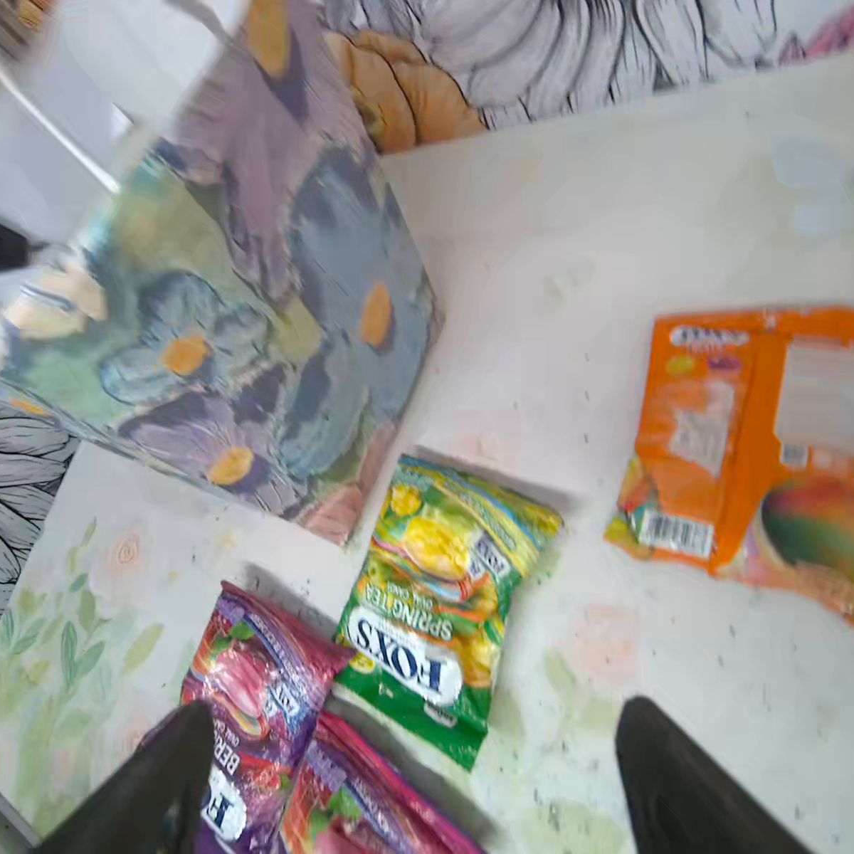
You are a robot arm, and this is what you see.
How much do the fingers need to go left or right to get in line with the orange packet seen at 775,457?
right: 19 cm

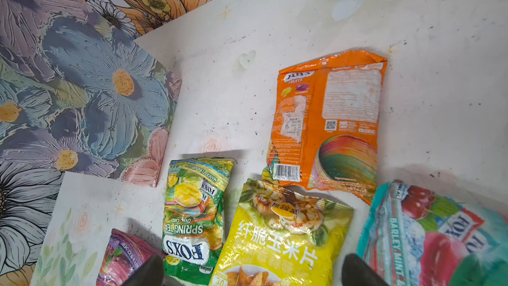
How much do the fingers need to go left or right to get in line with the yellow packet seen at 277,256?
right: 2 cm

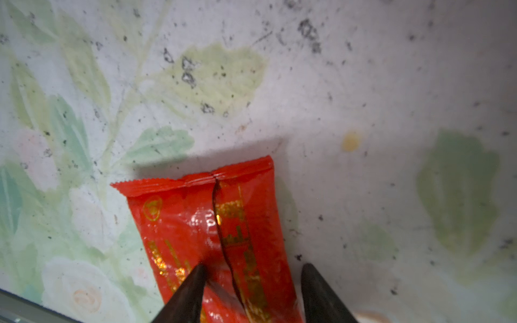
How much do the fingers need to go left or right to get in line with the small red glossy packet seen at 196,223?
left: 3 cm

